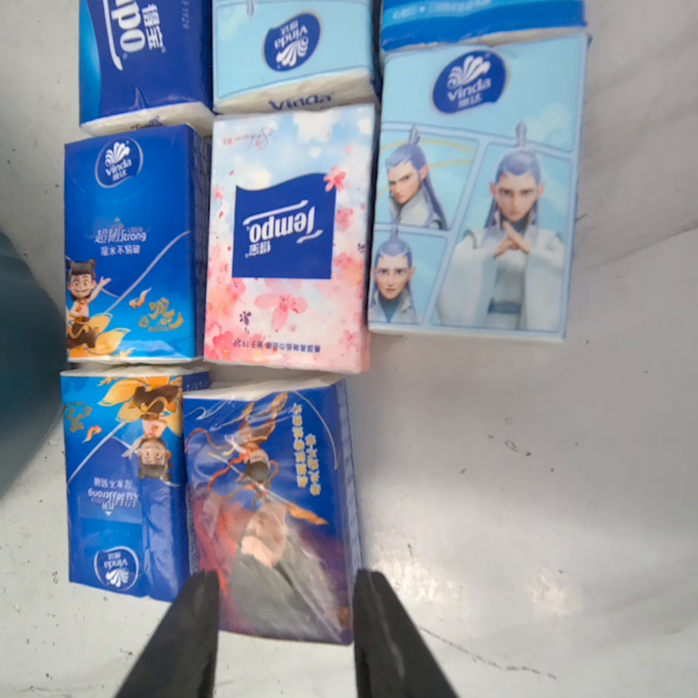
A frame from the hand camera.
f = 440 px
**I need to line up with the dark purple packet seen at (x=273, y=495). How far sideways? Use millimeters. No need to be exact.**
Compared with the fingertips, the dark purple packet seen at (x=273, y=495) sits off to the side by 4 millimetres left.

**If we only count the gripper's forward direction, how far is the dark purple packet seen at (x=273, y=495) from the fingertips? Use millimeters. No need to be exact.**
In the pointing direction, the distance still to close between the jaws and the dark purple packet seen at (x=273, y=495) is 40 millimetres.

